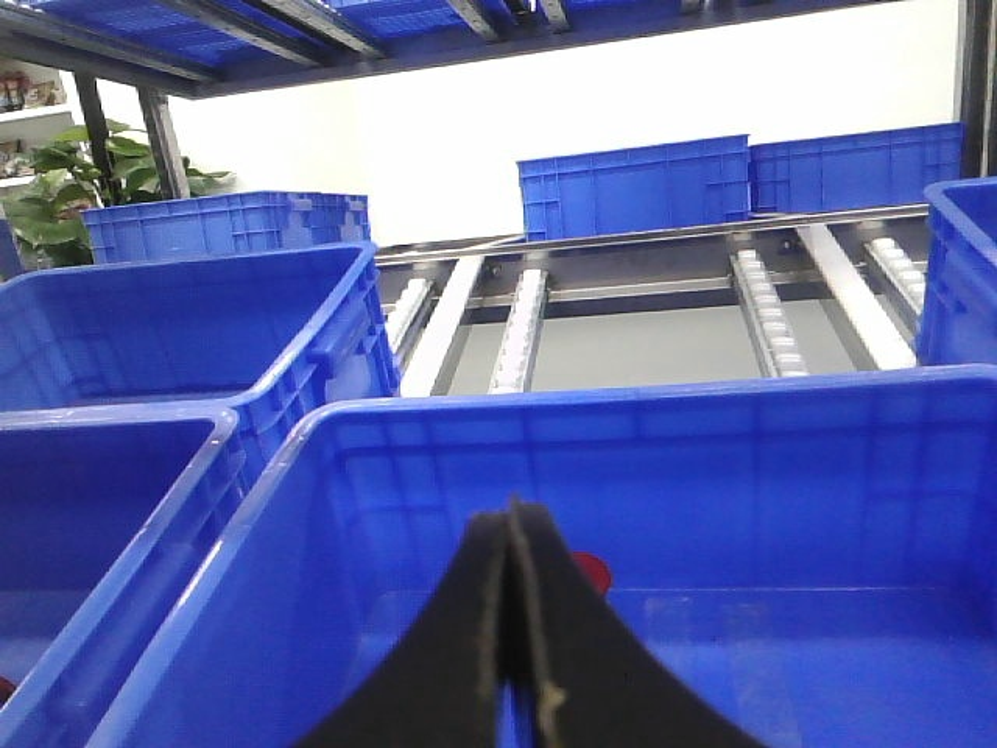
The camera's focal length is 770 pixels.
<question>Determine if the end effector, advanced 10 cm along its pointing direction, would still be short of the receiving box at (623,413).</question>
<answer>yes</answer>
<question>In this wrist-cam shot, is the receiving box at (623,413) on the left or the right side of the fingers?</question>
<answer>For the receiving box at (623,413), it's right.</answer>
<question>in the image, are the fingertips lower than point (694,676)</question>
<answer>No.</answer>
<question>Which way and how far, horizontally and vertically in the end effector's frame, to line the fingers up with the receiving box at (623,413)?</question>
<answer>Move 7.4 cm to the right and 12.7 cm down.</answer>
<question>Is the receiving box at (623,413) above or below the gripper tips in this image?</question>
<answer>The receiving box at (623,413) appears above the gripper tips in the image.</answer>
